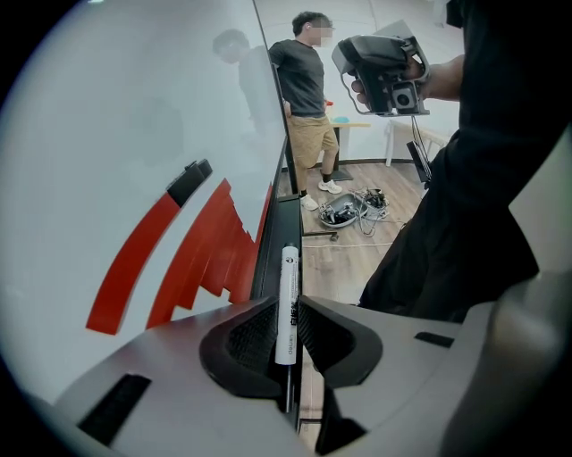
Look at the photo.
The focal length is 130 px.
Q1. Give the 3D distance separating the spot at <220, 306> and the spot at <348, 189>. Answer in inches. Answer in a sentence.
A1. A string stretched from the spot at <220, 306> to the spot at <348, 189> would measure 58.8 inches.

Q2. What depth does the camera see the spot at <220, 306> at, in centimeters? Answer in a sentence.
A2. The camera is separated from the spot at <220, 306> by 7.4 centimeters.

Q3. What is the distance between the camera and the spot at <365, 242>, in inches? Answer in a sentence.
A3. The depth of the spot at <365, 242> is 35.5 inches.

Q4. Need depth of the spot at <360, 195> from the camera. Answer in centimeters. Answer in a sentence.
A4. The range from the camera to the spot at <360, 195> is 109.1 centimeters.

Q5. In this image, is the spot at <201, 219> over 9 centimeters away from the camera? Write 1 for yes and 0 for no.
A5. 0

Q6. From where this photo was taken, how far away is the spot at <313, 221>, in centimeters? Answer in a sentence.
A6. The spot at <313, 221> is at a depth of 111.8 centimeters.

